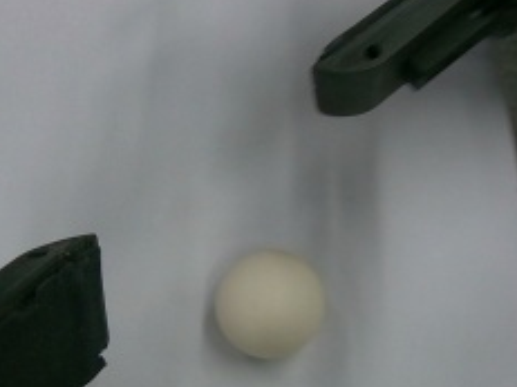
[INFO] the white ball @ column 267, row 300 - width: 3.9 centimetres
